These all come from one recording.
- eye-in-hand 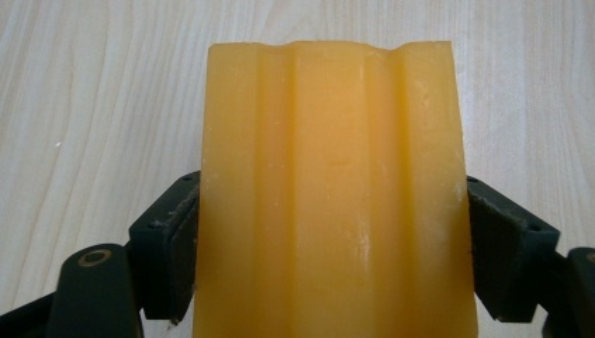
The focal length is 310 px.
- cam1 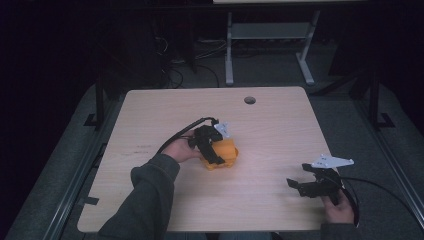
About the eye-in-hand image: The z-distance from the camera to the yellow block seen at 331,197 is 7 centimetres.
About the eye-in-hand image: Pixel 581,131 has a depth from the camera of 17 centimetres.
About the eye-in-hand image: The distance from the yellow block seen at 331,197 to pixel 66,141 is 17 centimetres.
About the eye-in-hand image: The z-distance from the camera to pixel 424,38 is 18 centimetres.
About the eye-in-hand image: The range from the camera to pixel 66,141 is 17 centimetres.
